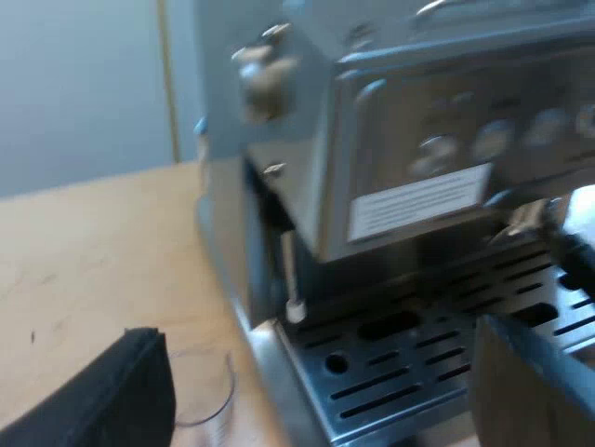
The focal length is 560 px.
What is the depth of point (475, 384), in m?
0.12
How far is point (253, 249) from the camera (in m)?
0.40
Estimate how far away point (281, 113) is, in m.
0.27
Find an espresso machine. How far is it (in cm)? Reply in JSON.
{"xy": [397, 143], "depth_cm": 23.0}
